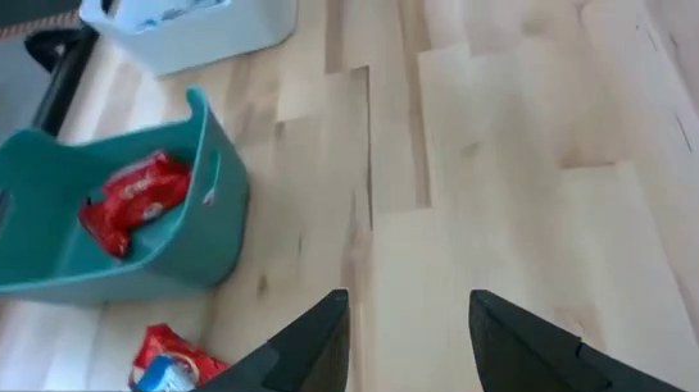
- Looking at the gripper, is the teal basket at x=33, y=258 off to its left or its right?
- Left
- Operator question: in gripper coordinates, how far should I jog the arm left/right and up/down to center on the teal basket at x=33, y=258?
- Left 293 millimeters; down 80 millimeters
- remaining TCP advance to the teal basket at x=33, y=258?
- 217 millimeters
